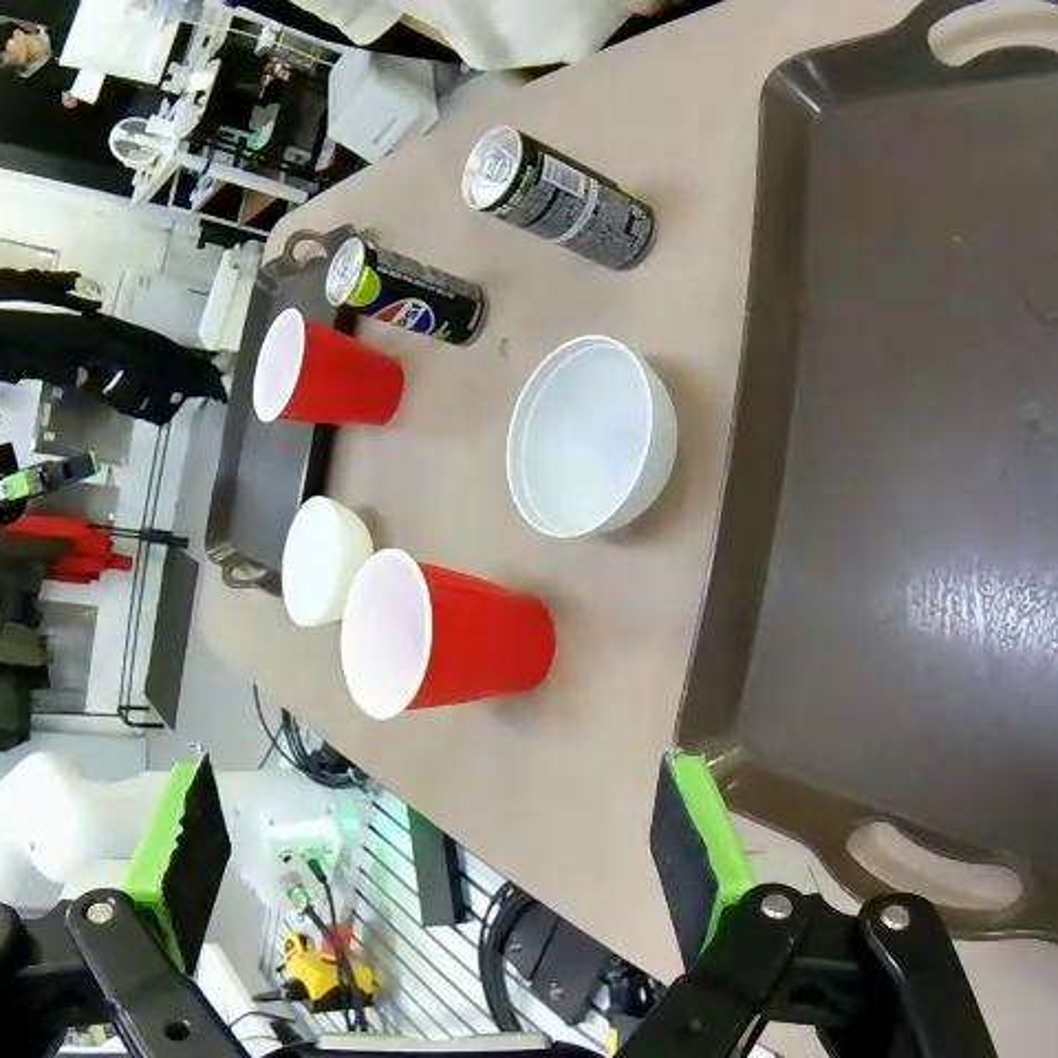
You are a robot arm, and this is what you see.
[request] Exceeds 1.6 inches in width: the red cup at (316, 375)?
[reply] yes
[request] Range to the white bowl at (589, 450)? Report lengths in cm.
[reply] 47.3
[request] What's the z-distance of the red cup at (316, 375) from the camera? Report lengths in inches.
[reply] 24.1
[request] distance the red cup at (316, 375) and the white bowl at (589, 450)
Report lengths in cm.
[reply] 24.4
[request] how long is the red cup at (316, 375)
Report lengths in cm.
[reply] 12.2
